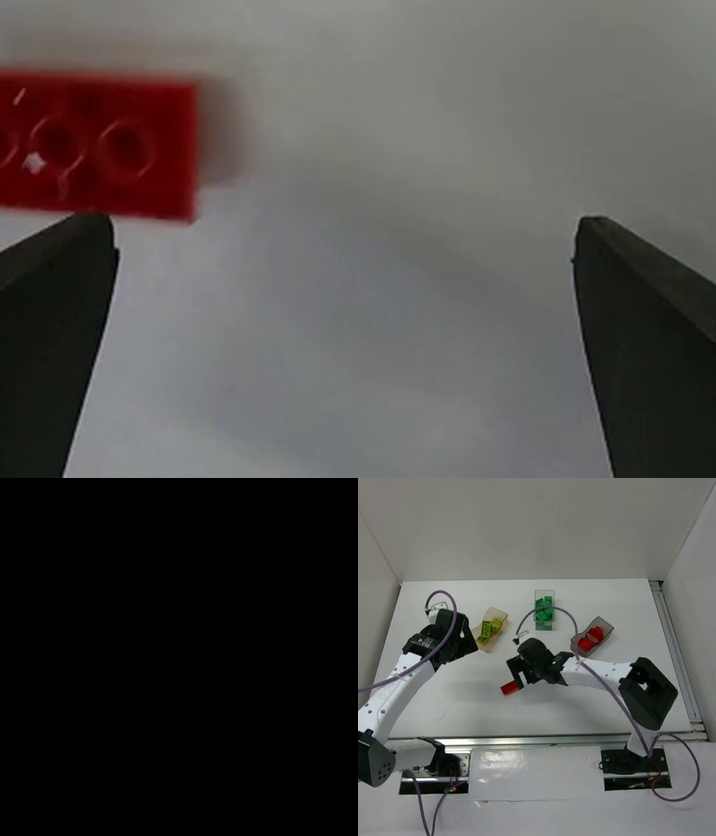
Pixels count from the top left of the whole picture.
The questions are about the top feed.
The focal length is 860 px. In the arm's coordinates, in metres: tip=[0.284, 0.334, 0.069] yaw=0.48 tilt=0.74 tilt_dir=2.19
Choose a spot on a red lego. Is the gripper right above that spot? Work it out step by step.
Red lego: at (60, 143)
Where the gripper would land: (379, 174)
Offset right in the image ≈ -0.067 m
Offset up in the image ≈ 0.009 m
Image right, in the arm's axes = (cos(yaw), sin(yaw)) = (cos(0.48), sin(0.48)) = (0.887, 0.462)
Image up, in the arm's axes = (-sin(yaw), cos(yaw)) = (-0.462, 0.887)
Move = offset right × image right + offset up × image up = -0.067 × (0.887, 0.462) + 0.009 × (-0.462, 0.887) = (-0.064, -0.023) m
New position = tip + move = (0.284, 0.334) + (-0.064, -0.023) = (0.220, 0.311) m
Length of the move = √((-0.064)² + (-0.023)²) = 0.068 m
Lined up (within 0.02 m)? 0.068 ≥ 0.02, so no
